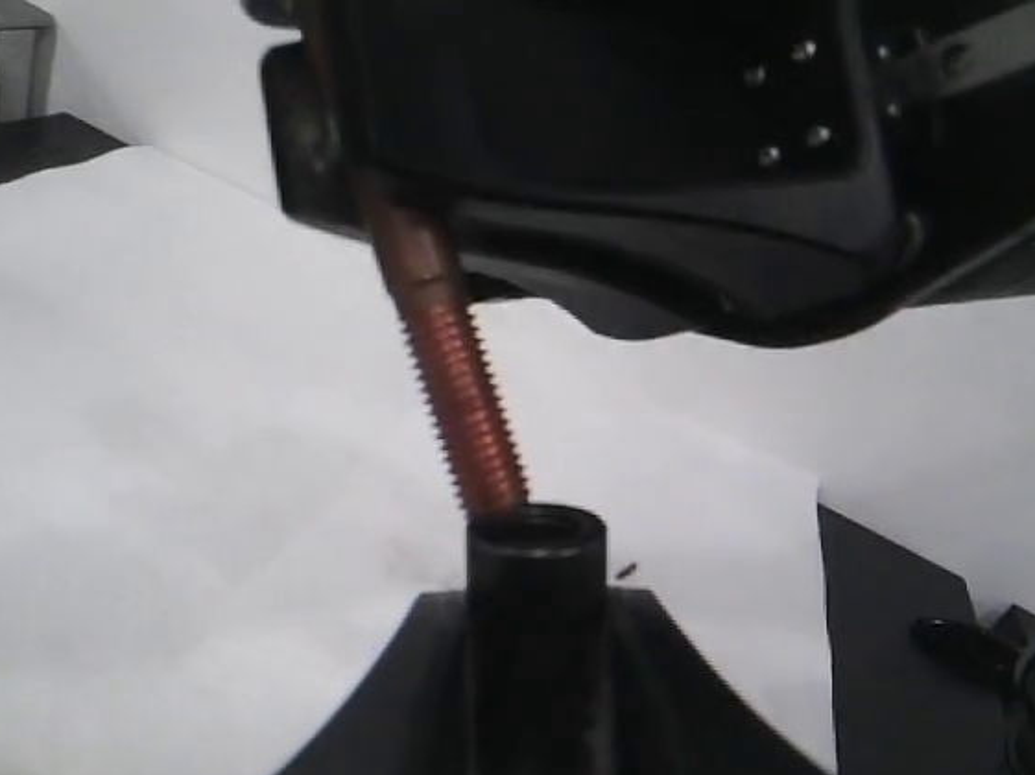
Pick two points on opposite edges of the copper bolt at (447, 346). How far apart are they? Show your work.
Physical size ≈ 4.1 cm
Endpoints: (394, 199), (507, 512)
Size in pixels = √((507 − 394)² + (512 − 199)²) = 333 px
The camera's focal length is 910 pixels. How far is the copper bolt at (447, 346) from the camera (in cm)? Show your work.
Depth = focal length × physical size ÷ size in pixels = 910 × 4.1 ÷ 333 = 11.2 cm
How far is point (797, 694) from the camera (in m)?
0.481
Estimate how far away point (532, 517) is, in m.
0.112
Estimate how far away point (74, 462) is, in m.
0.432
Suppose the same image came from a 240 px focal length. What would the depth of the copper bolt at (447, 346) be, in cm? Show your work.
Depth = focal length × physical size ÷ size in pixels = 240 × 4.1 ÷ 333 = 3.0 cm
